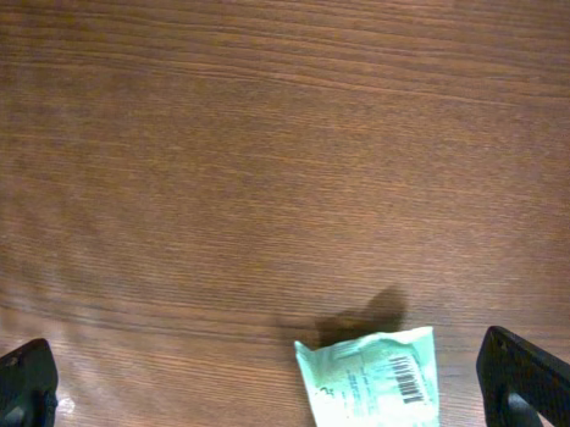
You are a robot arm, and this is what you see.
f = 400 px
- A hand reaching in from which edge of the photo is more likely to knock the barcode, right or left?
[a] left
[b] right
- b
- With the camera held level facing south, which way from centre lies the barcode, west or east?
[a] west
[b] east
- a
